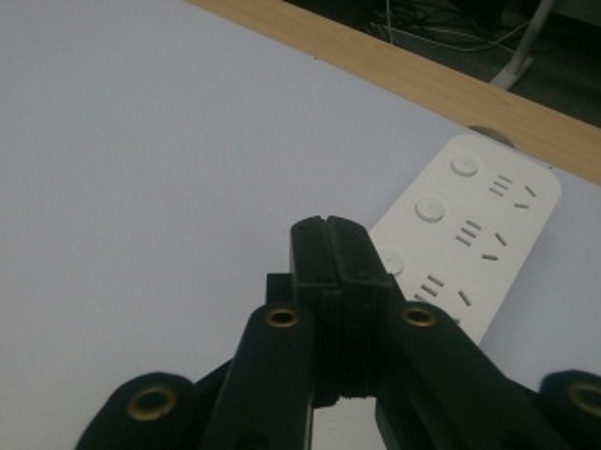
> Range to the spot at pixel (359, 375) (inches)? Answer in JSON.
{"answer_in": 3.1}
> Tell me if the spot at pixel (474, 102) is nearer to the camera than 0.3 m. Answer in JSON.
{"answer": false}
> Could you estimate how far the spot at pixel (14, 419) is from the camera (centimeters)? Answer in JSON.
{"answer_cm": 16.9}
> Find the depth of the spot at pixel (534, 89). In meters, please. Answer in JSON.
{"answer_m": 1.431}
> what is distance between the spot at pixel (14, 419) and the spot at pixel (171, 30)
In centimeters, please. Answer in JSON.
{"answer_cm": 33.2}
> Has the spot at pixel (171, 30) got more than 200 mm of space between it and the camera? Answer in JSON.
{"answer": true}
